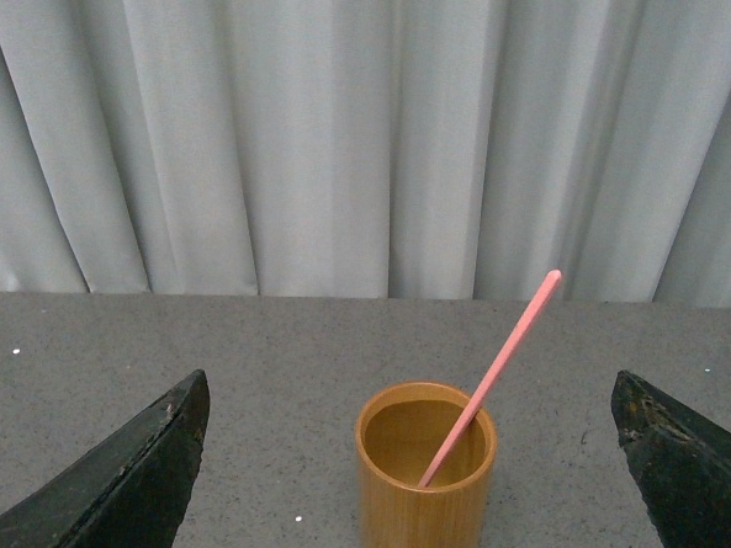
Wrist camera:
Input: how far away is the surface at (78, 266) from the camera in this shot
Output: 24.4 in
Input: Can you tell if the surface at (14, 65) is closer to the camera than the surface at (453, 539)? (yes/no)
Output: no
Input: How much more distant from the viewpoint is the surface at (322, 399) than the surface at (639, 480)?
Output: 15.3 in
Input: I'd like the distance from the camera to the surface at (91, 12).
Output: 19.6 in
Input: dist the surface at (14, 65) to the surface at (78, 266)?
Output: 9.6 in
